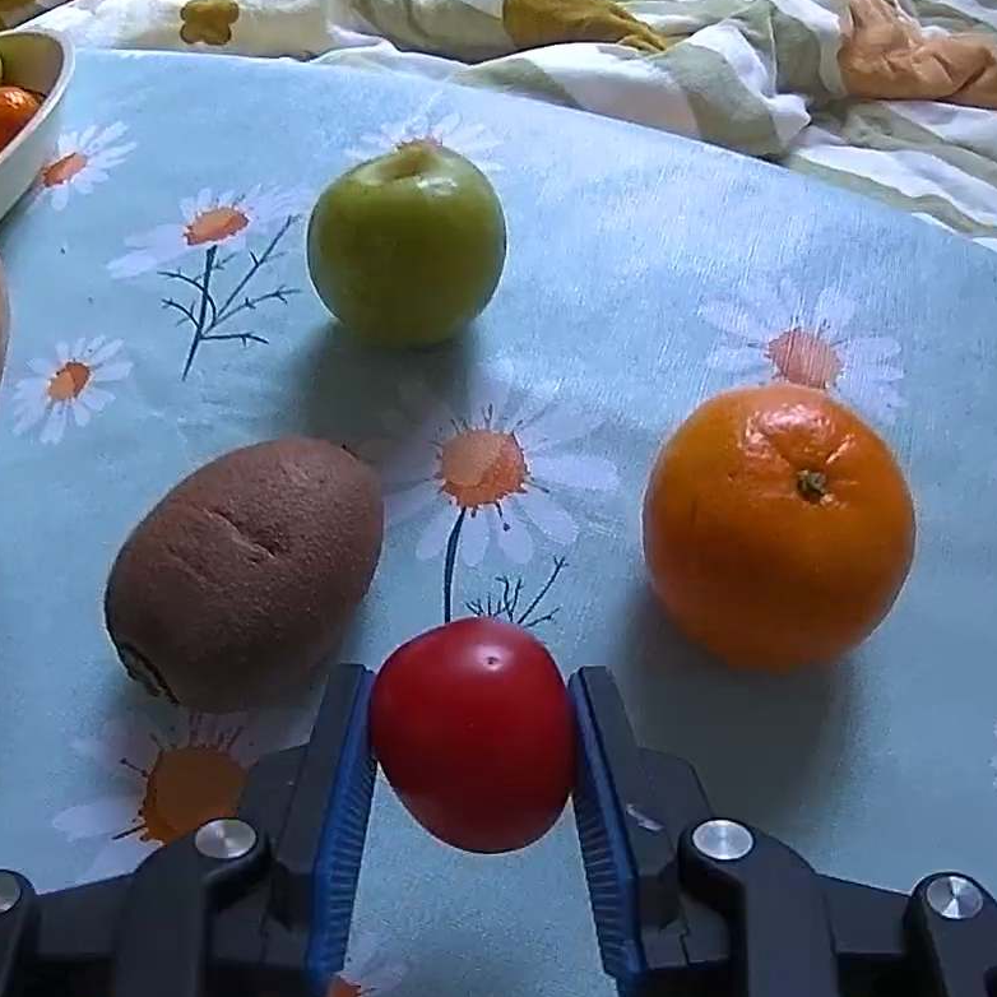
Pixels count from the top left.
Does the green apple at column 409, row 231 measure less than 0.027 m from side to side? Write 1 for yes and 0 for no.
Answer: 0
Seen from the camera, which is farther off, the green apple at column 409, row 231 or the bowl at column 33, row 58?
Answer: The bowl.
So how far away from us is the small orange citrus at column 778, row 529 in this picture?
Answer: 13.2 cm.
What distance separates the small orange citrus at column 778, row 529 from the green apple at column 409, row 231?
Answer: 10.5 cm.
